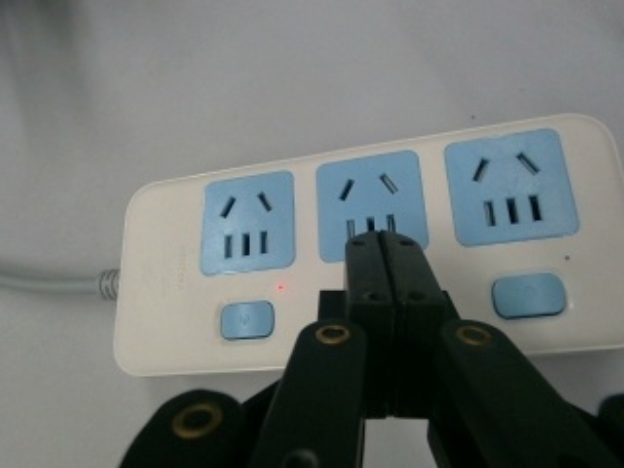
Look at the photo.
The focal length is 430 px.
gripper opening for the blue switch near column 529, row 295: 0.01 m
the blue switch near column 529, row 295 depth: 0.12 m
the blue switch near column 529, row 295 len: 0.02 m
